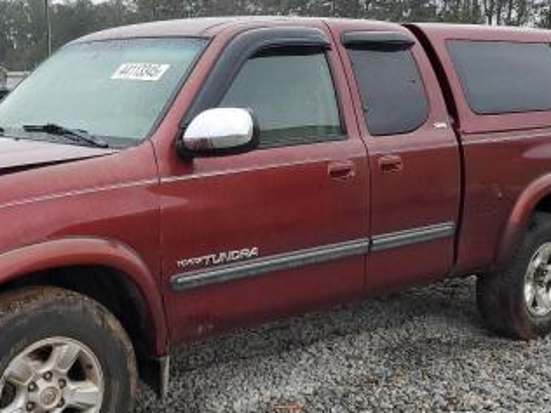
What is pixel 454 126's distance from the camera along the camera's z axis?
4.67m

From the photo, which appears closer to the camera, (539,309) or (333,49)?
(333,49)

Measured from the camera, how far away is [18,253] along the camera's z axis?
2.84m

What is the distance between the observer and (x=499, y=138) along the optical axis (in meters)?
4.85

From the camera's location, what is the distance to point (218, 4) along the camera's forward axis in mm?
56354

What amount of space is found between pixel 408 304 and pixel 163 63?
298cm

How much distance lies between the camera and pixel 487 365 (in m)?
4.83

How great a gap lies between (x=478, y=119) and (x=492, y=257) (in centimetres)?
84

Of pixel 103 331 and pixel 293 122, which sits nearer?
pixel 103 331

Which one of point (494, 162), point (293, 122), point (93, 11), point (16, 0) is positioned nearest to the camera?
point (293, 122)

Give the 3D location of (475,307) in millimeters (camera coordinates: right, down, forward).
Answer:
(1426, 738, 5925)

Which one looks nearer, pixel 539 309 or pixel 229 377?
pixel 229 377

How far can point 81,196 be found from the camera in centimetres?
307

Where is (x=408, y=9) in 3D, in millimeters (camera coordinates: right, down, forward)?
(8314, -12430, 53363)

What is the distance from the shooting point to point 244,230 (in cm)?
362

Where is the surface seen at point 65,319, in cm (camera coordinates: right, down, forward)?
(-81, 44, 299)

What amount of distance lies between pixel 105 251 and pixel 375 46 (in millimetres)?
2060

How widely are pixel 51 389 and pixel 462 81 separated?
3.02m

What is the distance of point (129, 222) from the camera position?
3207mm

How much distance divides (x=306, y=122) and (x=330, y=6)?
49.3 meters

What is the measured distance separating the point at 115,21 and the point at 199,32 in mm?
58508

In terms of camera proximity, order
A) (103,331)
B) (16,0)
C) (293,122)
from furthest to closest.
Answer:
(16,0), (293,122), (103,331)

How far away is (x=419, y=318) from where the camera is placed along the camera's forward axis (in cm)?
563
